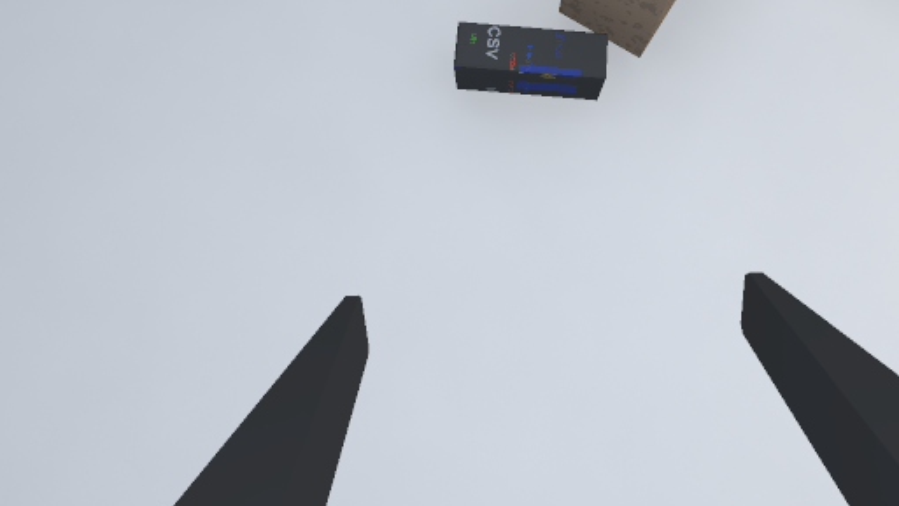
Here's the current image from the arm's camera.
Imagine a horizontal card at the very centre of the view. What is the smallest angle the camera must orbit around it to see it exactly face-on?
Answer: 9 deg
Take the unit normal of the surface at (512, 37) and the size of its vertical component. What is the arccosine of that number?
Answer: 1 deg
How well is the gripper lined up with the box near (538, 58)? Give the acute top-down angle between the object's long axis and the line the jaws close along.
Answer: 8 deg
